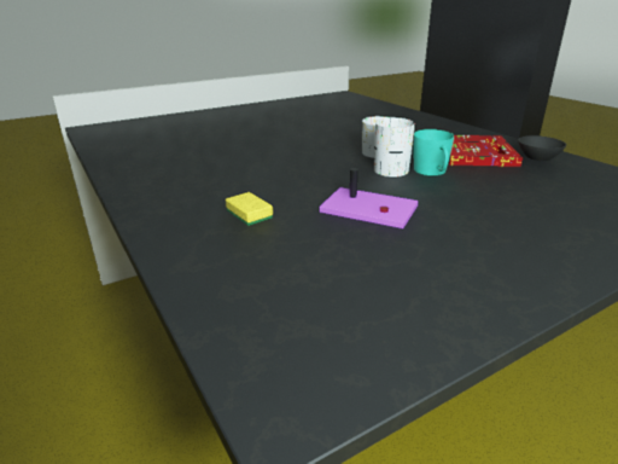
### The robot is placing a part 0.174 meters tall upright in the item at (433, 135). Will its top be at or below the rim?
Nope

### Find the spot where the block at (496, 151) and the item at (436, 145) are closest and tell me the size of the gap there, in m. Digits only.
0.030

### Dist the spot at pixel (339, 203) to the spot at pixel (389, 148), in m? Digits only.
0.239

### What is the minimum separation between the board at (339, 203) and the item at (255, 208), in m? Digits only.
0.102

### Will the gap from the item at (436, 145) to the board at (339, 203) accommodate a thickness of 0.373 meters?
Nope

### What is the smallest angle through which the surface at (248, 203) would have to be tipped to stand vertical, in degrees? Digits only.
89

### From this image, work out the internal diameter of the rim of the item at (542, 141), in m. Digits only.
0.115

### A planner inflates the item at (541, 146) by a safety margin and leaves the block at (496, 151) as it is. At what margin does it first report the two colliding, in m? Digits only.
0.018

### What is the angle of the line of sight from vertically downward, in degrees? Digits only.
62

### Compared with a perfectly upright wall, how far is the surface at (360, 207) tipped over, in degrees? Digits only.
90

